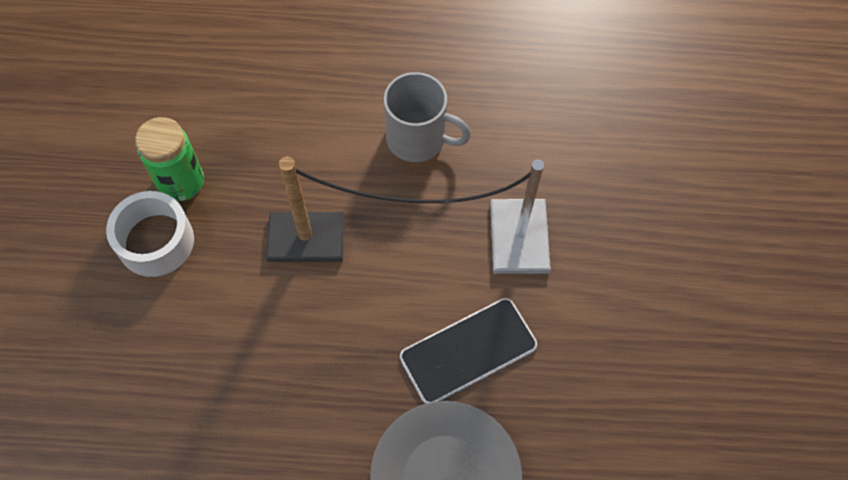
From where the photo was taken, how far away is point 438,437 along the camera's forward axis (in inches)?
40.62

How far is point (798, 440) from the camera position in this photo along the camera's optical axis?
1.04 m

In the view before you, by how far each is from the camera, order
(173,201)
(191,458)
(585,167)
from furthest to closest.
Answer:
(585,167) > (173,201) > (191,458)

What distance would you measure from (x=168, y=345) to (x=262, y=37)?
460 millimetres

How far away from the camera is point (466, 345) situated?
1.07m

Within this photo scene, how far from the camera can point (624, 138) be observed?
1204mm

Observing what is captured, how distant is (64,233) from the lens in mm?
1138

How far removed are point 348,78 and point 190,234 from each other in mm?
310

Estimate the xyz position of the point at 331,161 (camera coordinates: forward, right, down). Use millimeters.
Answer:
(1185, -122, -104)

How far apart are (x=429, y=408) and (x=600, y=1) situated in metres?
0.65

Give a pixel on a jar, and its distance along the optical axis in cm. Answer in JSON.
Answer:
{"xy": [169, 158], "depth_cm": 106.3}

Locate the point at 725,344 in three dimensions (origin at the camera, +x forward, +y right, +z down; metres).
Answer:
(1.086, 0.365, 0.126)

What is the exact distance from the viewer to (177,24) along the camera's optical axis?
4.180 ft

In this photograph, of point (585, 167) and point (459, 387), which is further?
point (585, 167)

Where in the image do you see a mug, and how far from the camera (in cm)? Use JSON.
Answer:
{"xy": [418, 106], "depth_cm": 120.1}

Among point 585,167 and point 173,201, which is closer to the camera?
point 173,201

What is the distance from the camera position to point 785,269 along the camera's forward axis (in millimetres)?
1128

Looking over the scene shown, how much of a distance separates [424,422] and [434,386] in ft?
0.15

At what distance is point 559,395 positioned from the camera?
3.471ft
